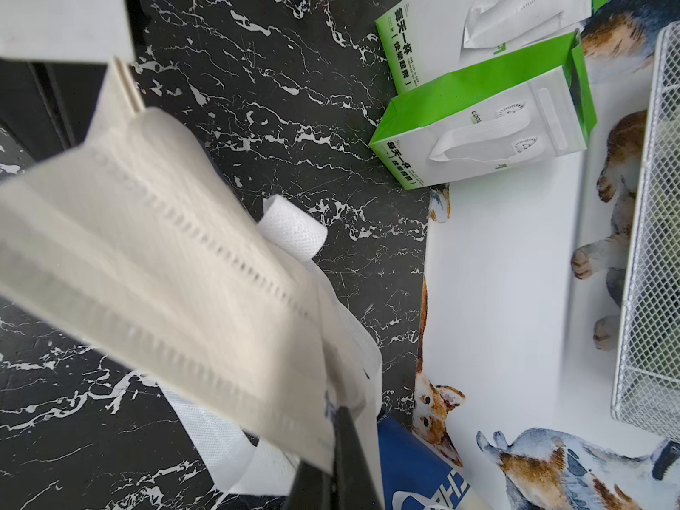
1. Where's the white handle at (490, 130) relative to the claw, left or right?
right
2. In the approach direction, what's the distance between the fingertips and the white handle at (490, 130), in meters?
0.305 m
